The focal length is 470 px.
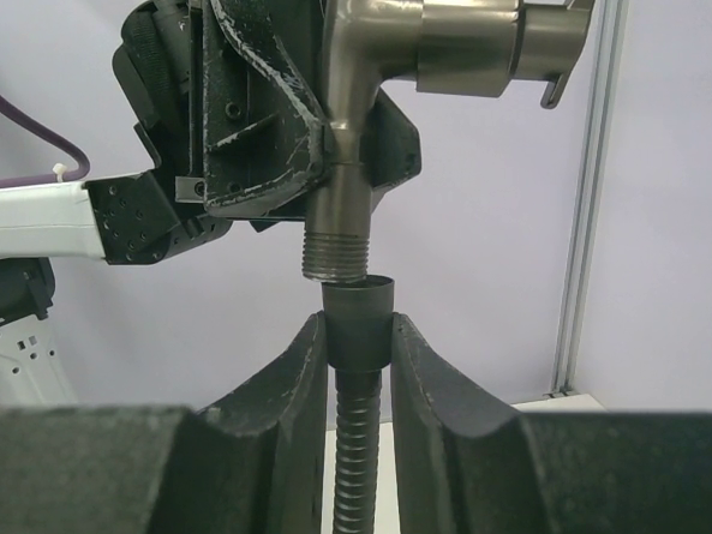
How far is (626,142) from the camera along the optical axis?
0.735 m

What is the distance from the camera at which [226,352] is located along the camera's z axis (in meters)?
0.807

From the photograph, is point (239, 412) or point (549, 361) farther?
point (549, 361)

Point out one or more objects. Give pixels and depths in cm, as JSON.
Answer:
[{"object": "single dark hose", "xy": [356, 457], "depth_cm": 14.6}]

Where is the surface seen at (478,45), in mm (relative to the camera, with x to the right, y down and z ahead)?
(31, -56, 117)

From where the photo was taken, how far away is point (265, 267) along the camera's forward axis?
0.770 m

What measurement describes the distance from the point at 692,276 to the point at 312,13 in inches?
26.44

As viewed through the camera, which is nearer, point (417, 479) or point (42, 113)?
point (417, 479)

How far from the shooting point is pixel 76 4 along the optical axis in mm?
605

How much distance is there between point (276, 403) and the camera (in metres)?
0.081

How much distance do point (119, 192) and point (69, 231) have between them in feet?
0.213

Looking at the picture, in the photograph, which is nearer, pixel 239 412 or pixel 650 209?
pixel 239 412

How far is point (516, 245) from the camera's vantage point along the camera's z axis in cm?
83.7

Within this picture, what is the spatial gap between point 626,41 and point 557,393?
64.5cm

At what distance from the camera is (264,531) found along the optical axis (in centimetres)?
6.1

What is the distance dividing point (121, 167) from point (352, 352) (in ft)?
2.152

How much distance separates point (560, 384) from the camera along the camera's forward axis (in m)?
0.932

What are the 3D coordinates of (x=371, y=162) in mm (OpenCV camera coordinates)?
(4, -29, 131)
